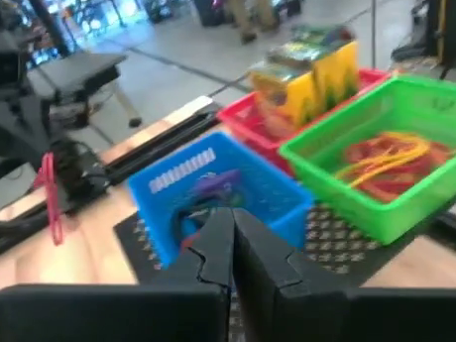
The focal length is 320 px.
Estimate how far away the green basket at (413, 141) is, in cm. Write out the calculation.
Actual span ≈ 12.0 cm
Opposite edges: (376, 88), (453, 197)
Span in pixels = √((453 − 376)² + (197 − 88)²) = 133 px
Distance from the camera = focal length × actual span ÷ span in pixels = 320 × 12.0 ÷ 133 = 28.9 cm
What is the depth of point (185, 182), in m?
0.344
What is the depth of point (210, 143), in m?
0.342
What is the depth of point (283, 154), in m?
0.280
